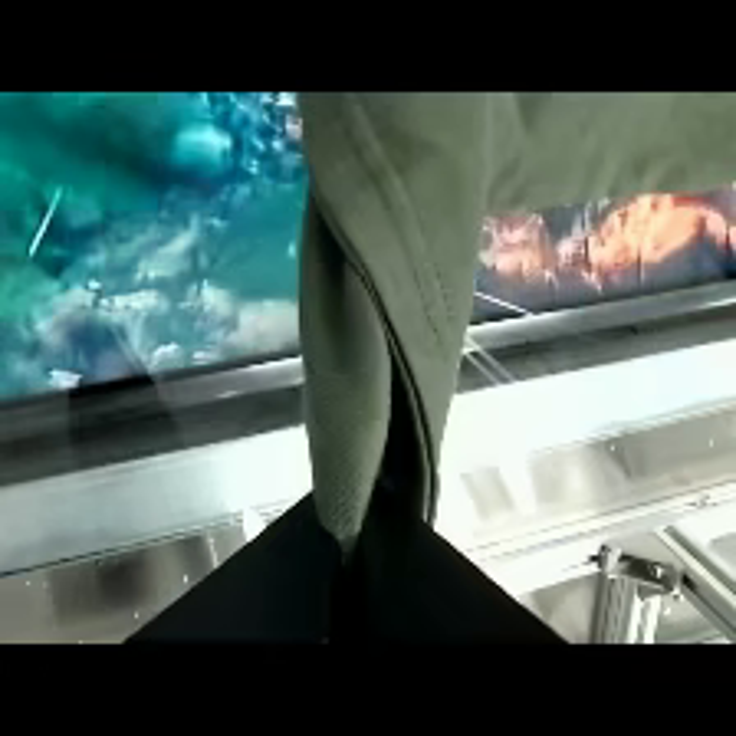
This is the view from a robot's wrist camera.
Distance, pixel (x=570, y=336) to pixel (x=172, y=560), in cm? around 20.8 cm
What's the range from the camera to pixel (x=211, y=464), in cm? around 33.1 cm
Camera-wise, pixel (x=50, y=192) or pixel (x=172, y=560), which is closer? pixel (x=50, y=192)
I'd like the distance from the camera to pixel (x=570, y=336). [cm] around 37.2 cm
